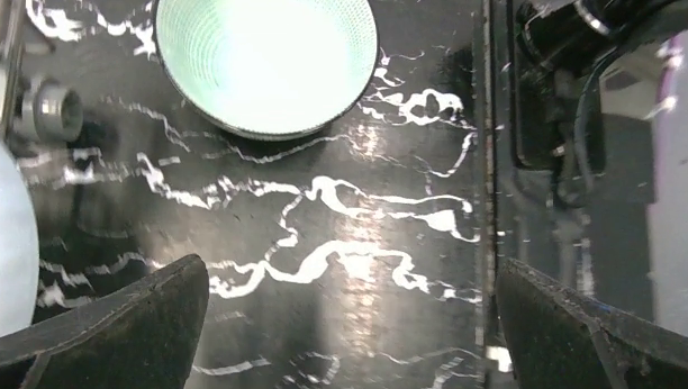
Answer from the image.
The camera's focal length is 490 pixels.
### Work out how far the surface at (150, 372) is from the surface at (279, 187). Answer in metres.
0.189 m

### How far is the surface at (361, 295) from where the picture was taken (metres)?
0.289 m

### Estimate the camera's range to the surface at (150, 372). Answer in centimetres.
10.9 cm

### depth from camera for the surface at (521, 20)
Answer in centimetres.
34.0 cm

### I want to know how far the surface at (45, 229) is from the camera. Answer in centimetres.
26.3 cm

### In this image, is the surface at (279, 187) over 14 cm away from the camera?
yes

